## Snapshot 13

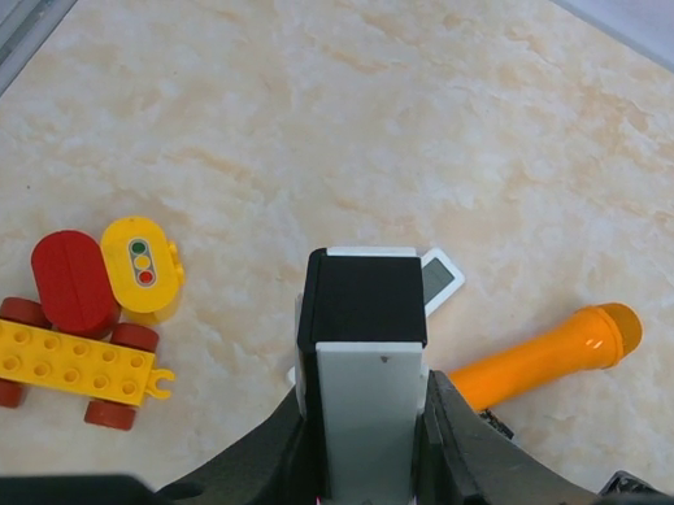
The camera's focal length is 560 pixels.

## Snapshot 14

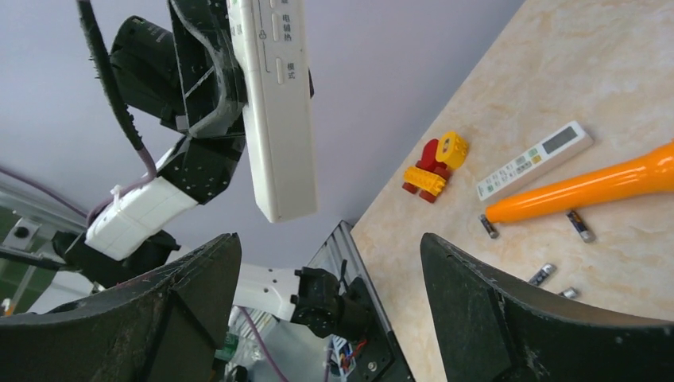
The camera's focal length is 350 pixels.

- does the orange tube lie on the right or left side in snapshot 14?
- right
